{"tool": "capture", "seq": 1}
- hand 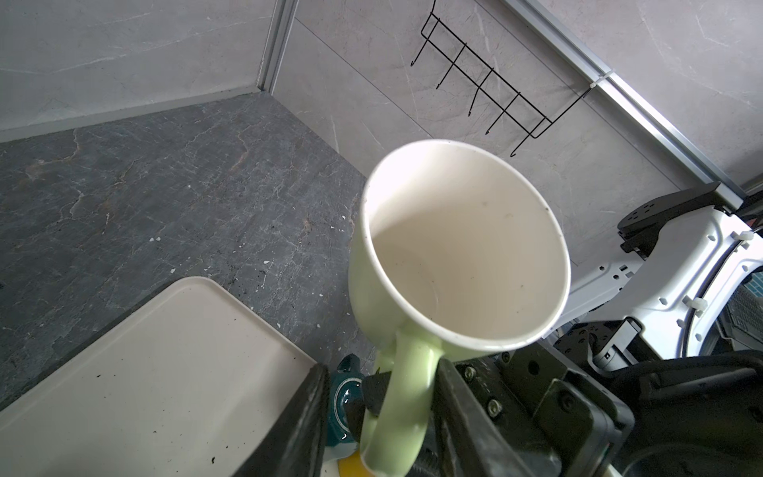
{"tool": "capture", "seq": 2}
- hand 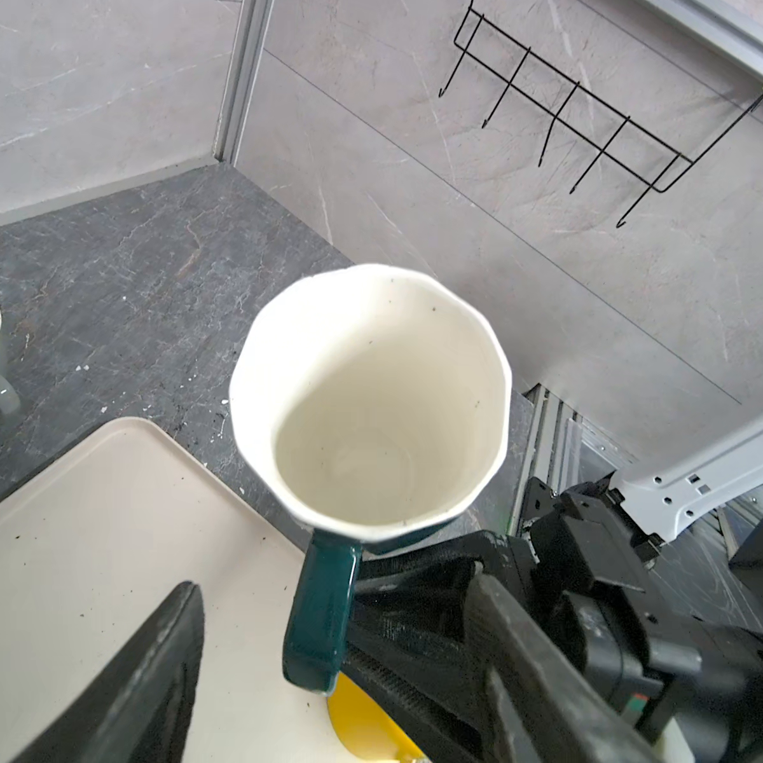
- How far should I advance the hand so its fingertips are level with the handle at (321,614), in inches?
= 0.5
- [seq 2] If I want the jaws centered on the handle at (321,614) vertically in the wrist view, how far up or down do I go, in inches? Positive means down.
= +0.8
